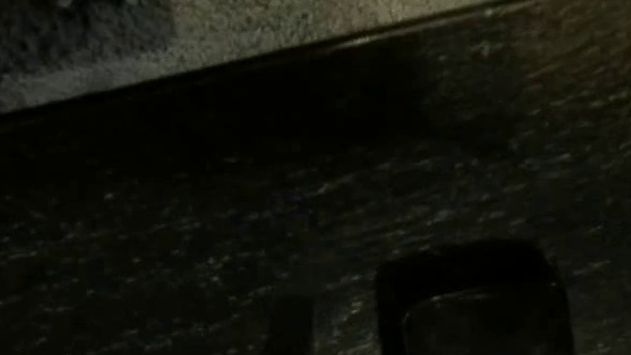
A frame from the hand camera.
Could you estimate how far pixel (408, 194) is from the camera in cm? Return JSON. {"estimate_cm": 23.7}
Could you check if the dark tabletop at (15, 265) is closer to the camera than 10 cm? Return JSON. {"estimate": false}
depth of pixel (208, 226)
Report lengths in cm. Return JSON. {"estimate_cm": 23.3}
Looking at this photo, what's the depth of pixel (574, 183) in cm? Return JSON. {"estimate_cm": 24.1}
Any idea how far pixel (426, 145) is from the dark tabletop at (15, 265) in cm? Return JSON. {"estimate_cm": 12.3}
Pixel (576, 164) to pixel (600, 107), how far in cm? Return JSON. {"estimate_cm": 1.9}
